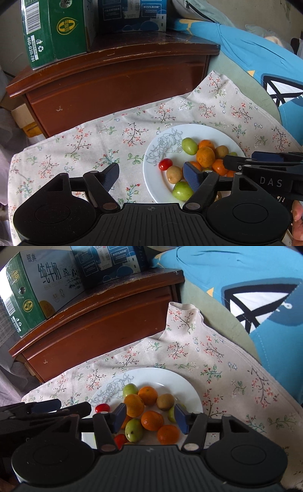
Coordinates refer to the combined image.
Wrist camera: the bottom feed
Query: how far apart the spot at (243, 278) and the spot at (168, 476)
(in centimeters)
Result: 18.4 cm
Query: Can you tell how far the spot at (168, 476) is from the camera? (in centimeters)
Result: 4.0 cm
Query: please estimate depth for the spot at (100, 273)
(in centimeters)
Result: 38.5 cm
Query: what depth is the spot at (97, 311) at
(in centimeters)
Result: 27.0 cm
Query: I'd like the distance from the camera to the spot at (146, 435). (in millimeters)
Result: 196 mm
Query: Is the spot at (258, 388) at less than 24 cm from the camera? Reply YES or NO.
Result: YES
